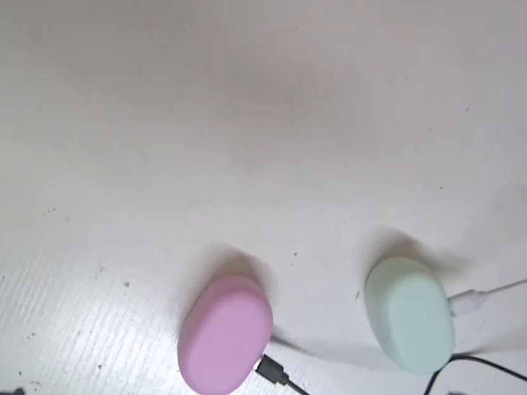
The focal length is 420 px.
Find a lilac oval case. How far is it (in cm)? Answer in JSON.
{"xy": [227, 326], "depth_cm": 22.4}
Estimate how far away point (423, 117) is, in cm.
24.9
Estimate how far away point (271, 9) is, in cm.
23.4
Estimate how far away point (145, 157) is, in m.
0.228
